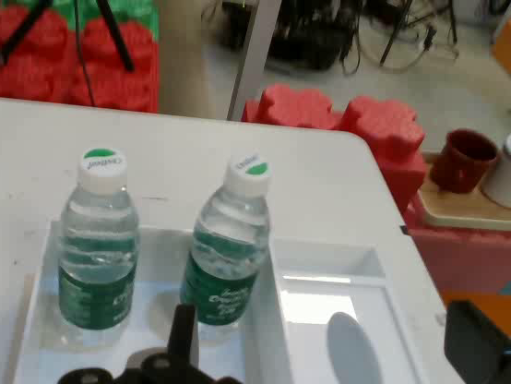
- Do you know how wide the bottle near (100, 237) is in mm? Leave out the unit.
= 56
